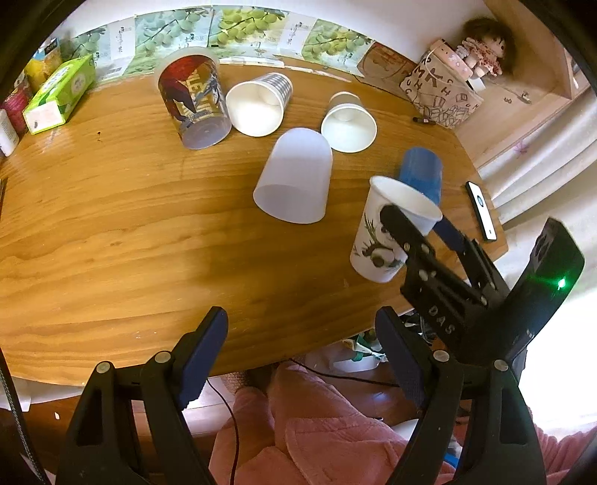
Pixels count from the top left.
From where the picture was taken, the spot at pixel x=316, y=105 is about 0.31 m away.
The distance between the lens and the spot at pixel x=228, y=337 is 0.18 m.
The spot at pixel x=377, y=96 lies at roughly 0.41 m from the camera.
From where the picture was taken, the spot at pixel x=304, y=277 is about 0.22 m away.
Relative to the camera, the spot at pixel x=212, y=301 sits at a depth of 0.18 m.
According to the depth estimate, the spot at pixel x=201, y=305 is 0.18 m from the camera.
